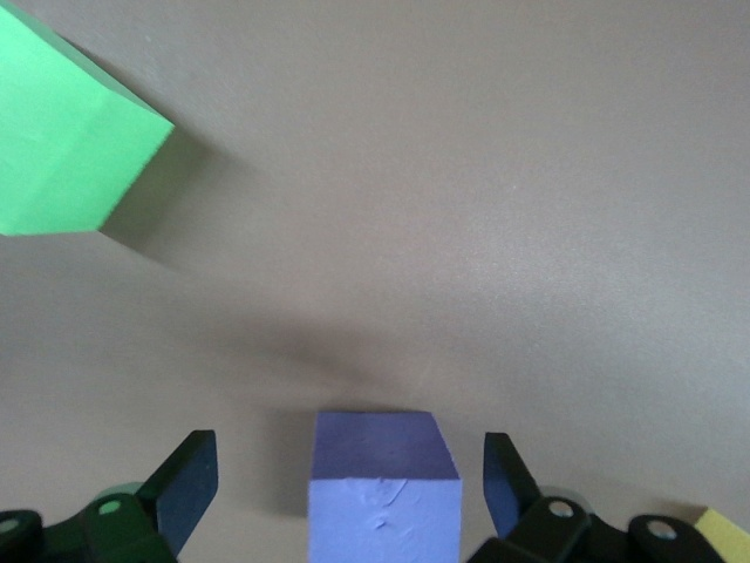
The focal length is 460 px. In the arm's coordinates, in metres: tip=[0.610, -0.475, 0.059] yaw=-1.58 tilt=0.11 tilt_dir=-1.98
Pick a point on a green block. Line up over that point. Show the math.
Green block: pixel (59, 134)
Going straight down, the gripper lands at: (345, 395)
Error right in the picture ≈ -0.089 m
Error up in the picture ≈ 0.114 m
Picture right, in the arm's axes = (cos(yaw), sin(yaw)) = (cos(-1.58), sin(-1.58)) = (-0.009, -1.000)
Picture up, in the arm's axes = (-sin(yaw), cos(yaw)) = (1.000, -0.009)
Move = error right × picture right + error up × picture up = -0.089 × (-0.009, -1.000) + 0.114 × (1.000, -0.009) = (0.115, 0.088) m
Target = tip + move = (0.610, -0.475) + (0.115, 0.088) = (0.725, -0.387) m
Distance to move = √(0.115² + 0.088²) = 0.145 m
Lined up before the move (within 0.02 m)? 0.145 ≥ 0.02, so no
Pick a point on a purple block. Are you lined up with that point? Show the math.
Purple block: pixel (386, 486)
Going straight down, the gripper lands at: (345, 395)
Error right in the picture ≈ 0.013 m
Error up in the picture ≈ -0.014 m
Picture right, in the arm's axes = (cos(yaw), sin(yaw)) = (cos(-1.58), sin(-1.58)) = (-0.009, -1.000)
Picture up, in the arm's axes = (-sin(yaw), cos(yaw)) = (1.000, -0.009)
Move = error right × picture right + error up × picture up = 0.013 × (-0.009, -1.000) + (-0.014) × (1.000, -0.009) = (-0.014, -0.013) m
Target = tip + move = (0.610, -0.475) + (-0.014, -0.013) = (0.596, -0.488) m
Distance to move = √((-0.014)² + (-0.013)²) = 0.019 m
Lined up (within 0.02 m)? 0.019 < 0.02, so yes
